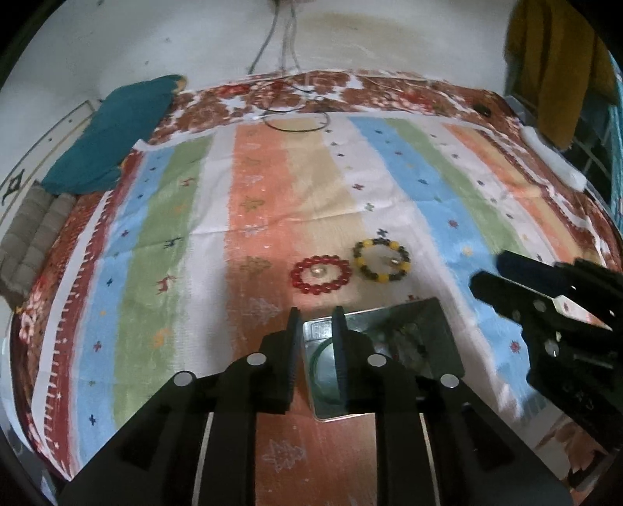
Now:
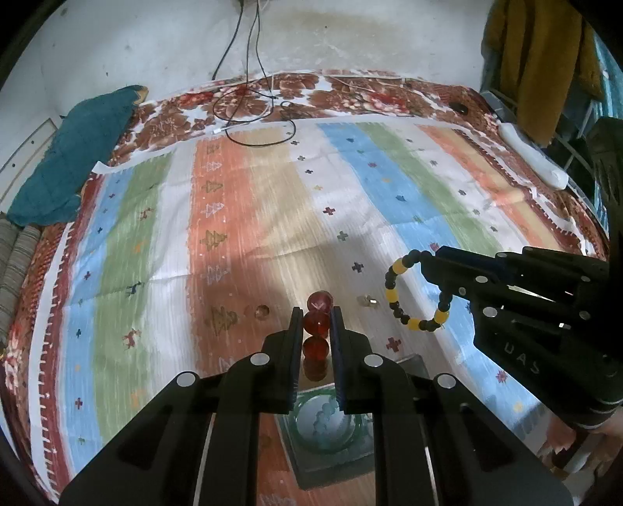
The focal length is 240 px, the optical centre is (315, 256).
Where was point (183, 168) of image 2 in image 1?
[225, 146]
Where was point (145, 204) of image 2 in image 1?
[187, 174]
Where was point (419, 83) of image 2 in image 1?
[445, 86]
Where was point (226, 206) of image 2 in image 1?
[264, 177]
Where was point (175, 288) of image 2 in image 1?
[213, 241]
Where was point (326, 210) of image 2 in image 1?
[355, 186]
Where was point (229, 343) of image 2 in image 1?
[261, 285]
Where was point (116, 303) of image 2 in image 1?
[153, 254]
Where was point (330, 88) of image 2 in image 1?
[360, 86]
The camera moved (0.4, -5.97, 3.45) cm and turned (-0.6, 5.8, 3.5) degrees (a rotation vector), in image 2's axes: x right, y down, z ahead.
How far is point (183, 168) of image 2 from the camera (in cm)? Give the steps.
In image 1: (225, 146)
Lens distortion: too large to triangulate
Depth by eye ≈ 43.9 cm
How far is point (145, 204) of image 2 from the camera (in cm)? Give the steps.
In image 1: (187, 174)
Lens distortion: too large to triangulate
Depth by eye ≈ 37.6 cm
